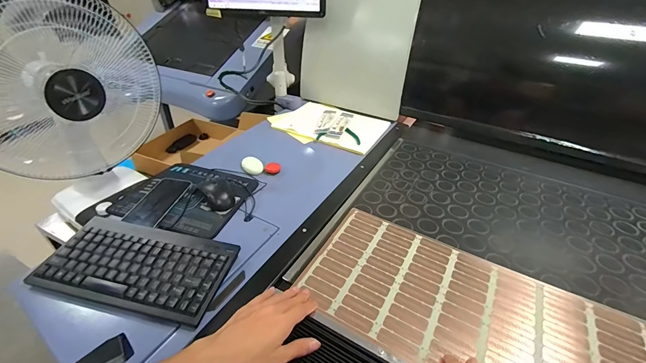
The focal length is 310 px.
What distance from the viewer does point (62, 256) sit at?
0.500 m

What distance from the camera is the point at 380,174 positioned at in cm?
79.5

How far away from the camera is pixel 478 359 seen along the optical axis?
423 millimetres

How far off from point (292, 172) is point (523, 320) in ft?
1.862

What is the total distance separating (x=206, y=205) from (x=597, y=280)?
0.751 m

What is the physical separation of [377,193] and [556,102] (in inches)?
43.52

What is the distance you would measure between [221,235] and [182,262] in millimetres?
101

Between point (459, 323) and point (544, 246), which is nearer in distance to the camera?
point (459, 323)

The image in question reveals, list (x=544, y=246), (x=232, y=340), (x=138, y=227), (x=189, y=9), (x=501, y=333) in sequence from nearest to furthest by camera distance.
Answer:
1. (x=232, y=340)
2. (x=501, y=333)
3. (x=138, y=227)
4. (x=544, y=246)
5. (x=189, y=9)

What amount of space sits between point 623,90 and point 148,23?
9.145ft

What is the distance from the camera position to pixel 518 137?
36.85 inches

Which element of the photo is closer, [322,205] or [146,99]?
[322,205]

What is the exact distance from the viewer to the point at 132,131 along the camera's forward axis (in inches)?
37.73

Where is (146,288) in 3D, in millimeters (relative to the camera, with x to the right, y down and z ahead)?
(-267, 162, 462)

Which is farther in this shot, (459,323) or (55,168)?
(55,168)

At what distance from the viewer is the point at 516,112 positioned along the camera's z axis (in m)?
1.536

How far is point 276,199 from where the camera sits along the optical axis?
69.8 cm

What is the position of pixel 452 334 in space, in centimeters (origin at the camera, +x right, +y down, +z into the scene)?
(18.8, 22.3, 45.5)

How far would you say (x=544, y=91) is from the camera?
55.00 inches

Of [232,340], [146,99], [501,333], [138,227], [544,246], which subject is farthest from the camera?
[146,99]

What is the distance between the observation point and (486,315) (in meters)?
0.485

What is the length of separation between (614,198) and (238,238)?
0.882 m

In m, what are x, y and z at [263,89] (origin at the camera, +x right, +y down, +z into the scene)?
(-0.361, -0.552, 1.869)
